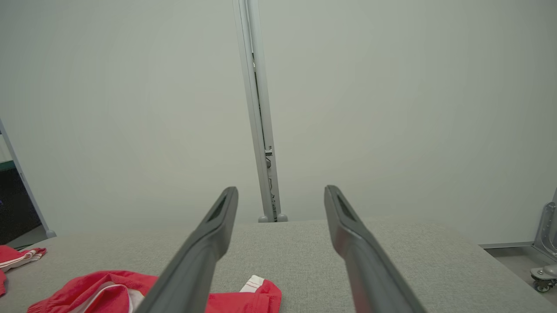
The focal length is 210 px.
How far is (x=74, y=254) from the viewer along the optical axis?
0.455 m

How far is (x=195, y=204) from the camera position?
0.815 meters

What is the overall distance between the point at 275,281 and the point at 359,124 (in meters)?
0.550

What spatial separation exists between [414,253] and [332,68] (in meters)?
0.542

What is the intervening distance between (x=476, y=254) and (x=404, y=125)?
0.430m

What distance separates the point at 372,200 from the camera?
2.461ft

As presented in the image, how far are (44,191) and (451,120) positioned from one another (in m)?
1.532

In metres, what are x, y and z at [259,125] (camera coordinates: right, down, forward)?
(-0.059, -0.105, 0.737)

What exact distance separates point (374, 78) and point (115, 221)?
1.104m

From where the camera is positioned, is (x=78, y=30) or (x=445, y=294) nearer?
(x=445, y=294)

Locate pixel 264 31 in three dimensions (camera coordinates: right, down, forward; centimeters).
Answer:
(-3.6, -38.9, 66.1)

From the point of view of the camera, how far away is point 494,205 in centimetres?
68.9

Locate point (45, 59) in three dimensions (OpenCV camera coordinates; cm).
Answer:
(-77.6, -32.8, 67.8)

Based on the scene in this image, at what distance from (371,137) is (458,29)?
39.0 cm

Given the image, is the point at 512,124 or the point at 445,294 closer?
the point at 445,294

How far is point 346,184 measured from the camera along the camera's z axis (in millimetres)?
750

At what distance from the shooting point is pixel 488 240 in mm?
722

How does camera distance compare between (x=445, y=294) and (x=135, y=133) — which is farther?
(x=135, y=133)

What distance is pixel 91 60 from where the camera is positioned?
0.679 m

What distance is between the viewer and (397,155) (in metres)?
0.700

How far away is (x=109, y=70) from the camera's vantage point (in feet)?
2.273
